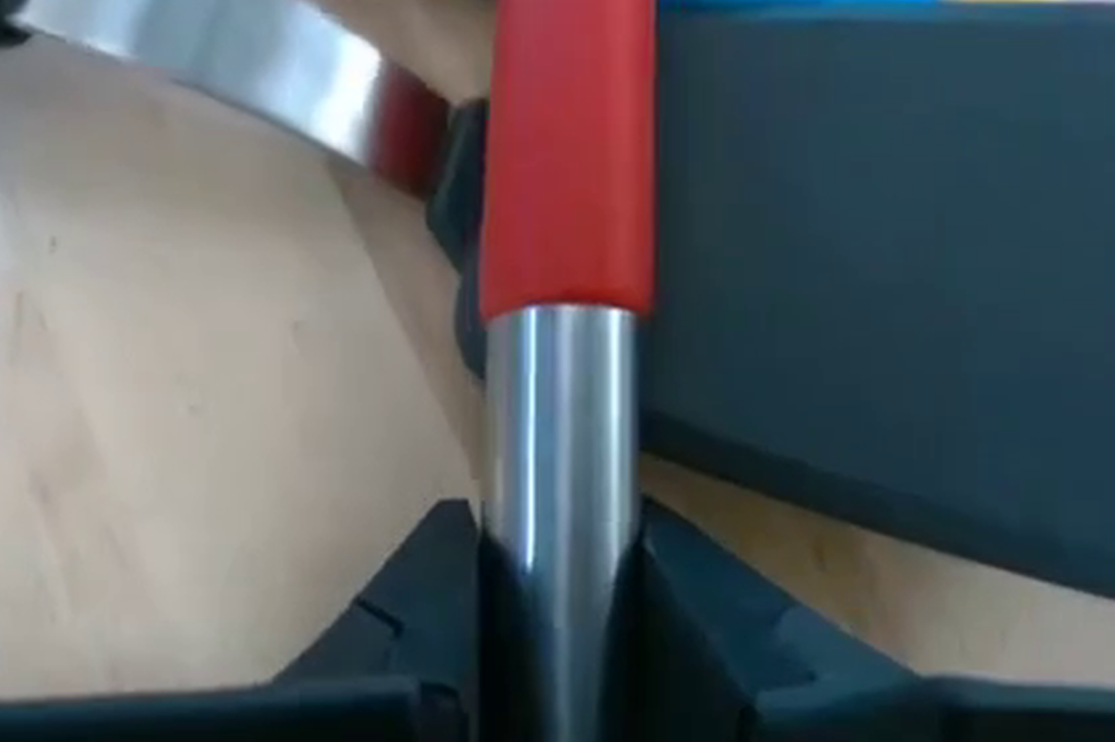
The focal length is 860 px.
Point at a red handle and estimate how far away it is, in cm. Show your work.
Position in the image: (568, 147)
Endpoints: (491, 112), (655, 112)
Size in the image = 655 - 491 = 164 px
Actual size ~ 1.8 cm
Distance = focal length * actual size / size in the image = 860 * 1.8 / 164 = 9.4 cm
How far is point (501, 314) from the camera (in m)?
0.09
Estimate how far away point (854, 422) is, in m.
0.09
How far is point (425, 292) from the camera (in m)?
0.12
